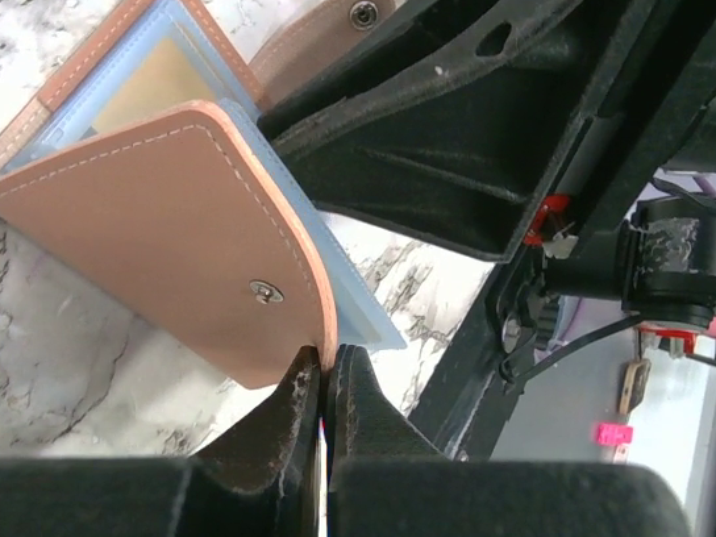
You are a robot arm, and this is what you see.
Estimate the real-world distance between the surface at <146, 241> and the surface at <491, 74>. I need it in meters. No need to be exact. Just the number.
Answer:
0.09
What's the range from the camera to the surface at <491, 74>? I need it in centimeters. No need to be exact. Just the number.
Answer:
14
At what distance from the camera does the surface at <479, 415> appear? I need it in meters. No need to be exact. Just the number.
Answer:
0.39
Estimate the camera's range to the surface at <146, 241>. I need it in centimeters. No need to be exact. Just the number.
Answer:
13
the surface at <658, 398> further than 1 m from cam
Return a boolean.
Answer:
True
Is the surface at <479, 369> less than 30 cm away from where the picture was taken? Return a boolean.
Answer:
False
